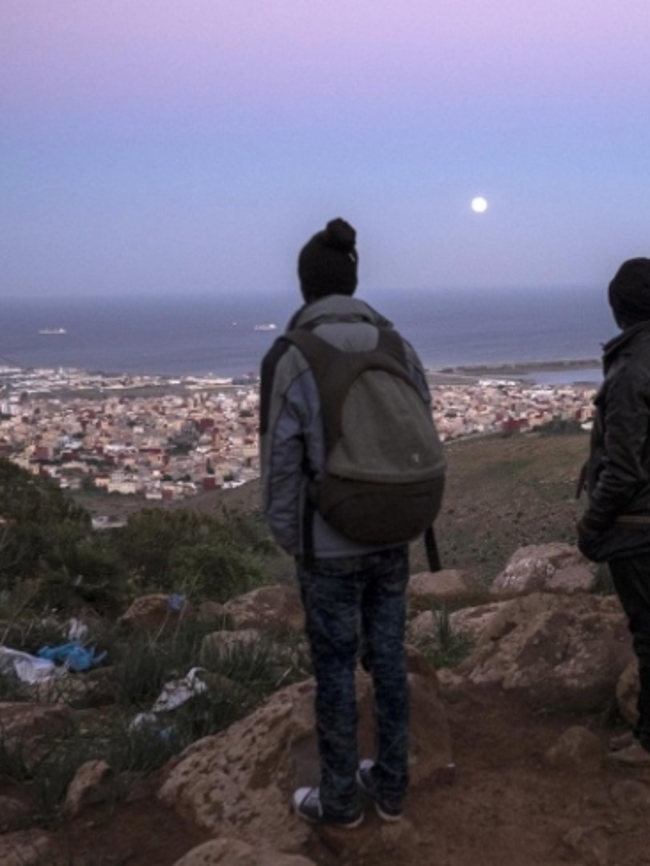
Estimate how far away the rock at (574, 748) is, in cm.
448.8
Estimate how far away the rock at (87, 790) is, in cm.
414.8
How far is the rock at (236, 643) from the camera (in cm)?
594.7
